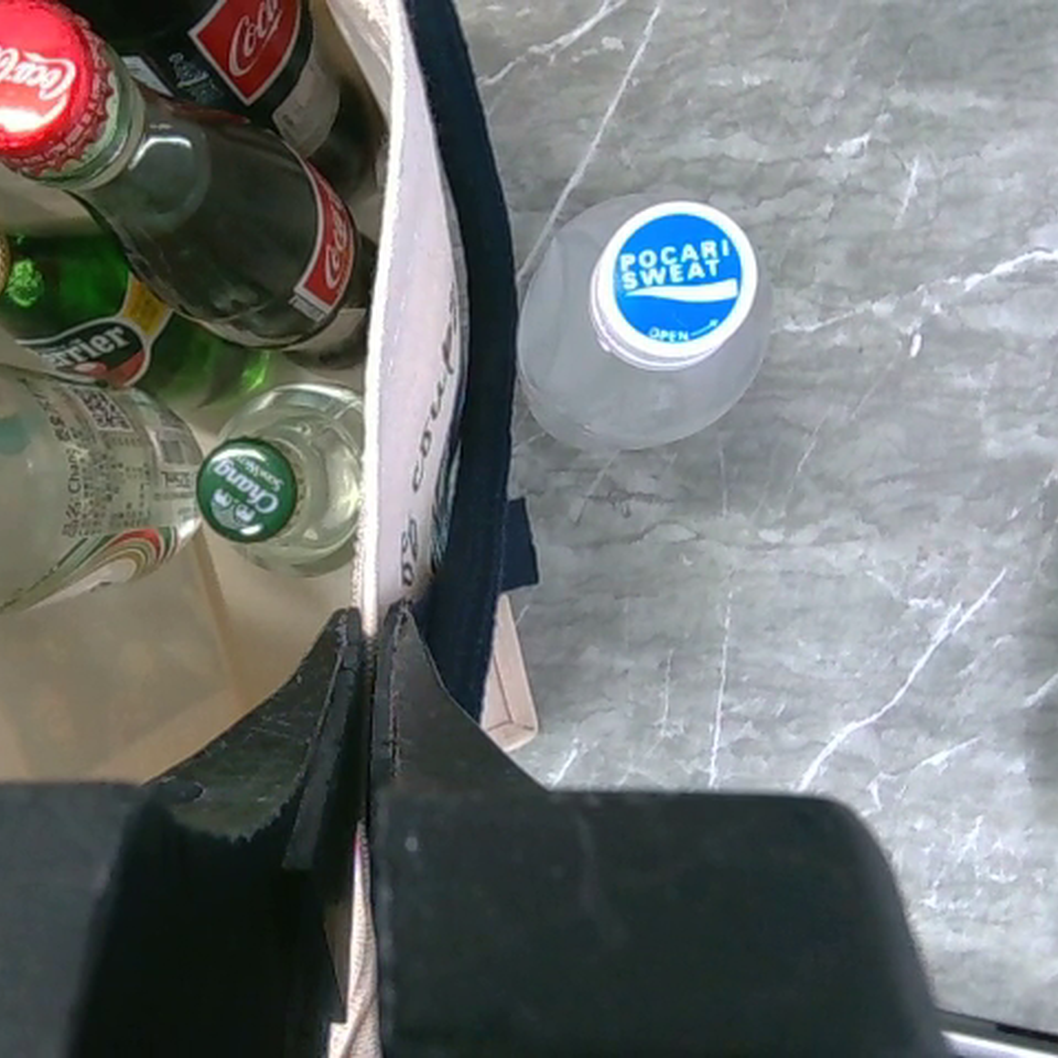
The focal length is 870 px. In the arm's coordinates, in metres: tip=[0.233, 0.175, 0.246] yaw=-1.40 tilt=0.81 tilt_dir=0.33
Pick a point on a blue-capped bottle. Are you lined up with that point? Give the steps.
Blue-capped bottle: pixel (644, 318)
Where the gripper would land if lowered straight down: (486, 526)
Gap right in the picture ~ 0.047 m
Gap up in the picture ~ 0.057 m
Picture right, in the arm's axes = (cos(yaw), sin(yaw)) = (cos(-1.40), sin(-1.40)) = (0.170, -0.985)
Picture up, in the arm's axes = (-sin(yaw), cos(yaw)) = (0.985, 0.170)
Move = gap right * picture right + gap up * picture up = 0.047 * (0.170, -0.985) + 0.057 * (0.985, 0.170) = (0.064, -0.037) m
New position = tip + move = (0.233, 0.175) + (0.064, -0.037) = (0.297, 0.138) m
Length of the move = sqrt(0.064**2 + (-0.037)**2) = 0.074 m
Lined up (within 0.02 m)? 0.074 >= 0.02, so no
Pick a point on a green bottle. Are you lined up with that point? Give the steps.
Green bottle: pixel (62, 287)
Where the gripper would land if lowered straight down: (486, 526)
Gap right in the picture ~ -0.110 m
Gap up in the picture ~ 0.079 m
Picture right, in the arm's axes = (cos(yaw), sin(yaw)) = (cos(-1.40), sin(-1.40)) = (0.170, -0.985)
Picture up, in the arm's axes = (-sin(yaw), cos(yaw)) = (0.985, 0.170)
Move = gap right * picture right + gap up * picture up = -0.110 * (0.170, -0.985) + 0.079 * (0.985, 0.170) = (0.059, 0.122) m
New position = tip + move = (0.233, 0.175) + (0.059, 0.122) = (0.292, 0.297) m
Length of the move = sqrt(0.059**2 + 0.122**2) = 0.136 m
Lined up (within 0.02 m)? 0.136 >= 0.02, so no
